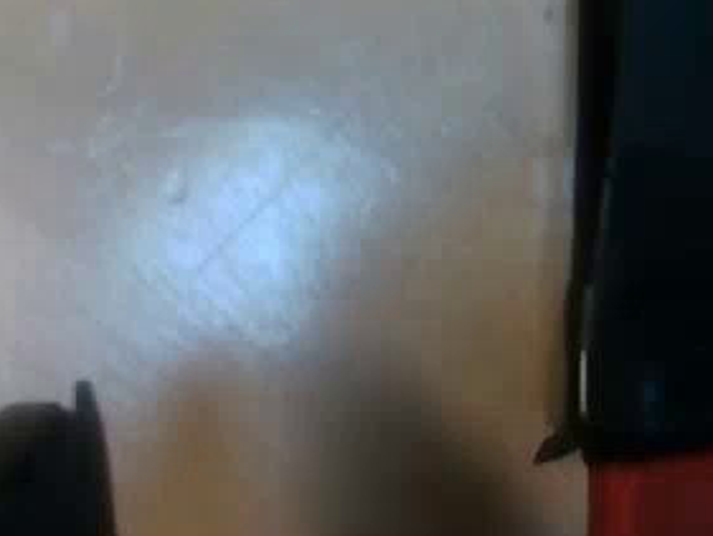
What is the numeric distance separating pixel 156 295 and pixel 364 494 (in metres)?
0.03

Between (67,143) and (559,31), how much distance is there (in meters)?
0.06

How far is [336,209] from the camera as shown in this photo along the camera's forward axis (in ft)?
0.57

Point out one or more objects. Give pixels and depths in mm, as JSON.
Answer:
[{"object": "dark handle", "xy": [688, 133], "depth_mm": 147}]

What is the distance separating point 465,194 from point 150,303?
0.04 metres

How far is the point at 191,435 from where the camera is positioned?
17.5 centimetres

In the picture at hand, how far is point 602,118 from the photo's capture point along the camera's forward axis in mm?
148

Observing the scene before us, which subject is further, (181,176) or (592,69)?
(181,176)

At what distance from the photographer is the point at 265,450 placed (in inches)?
6.87

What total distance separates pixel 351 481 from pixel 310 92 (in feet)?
0.14

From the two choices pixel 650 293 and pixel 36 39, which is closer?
pixel 650 293

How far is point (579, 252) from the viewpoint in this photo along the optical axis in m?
0.15

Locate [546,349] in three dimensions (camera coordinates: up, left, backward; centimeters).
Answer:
(-0.9, -2.1, -17.4)

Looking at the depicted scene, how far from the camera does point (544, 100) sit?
0.17m

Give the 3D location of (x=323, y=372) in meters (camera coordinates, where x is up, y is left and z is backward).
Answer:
(-0.012, 0.004, -0.174)

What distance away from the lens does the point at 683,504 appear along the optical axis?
0.479ft

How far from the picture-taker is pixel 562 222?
6.84 inches
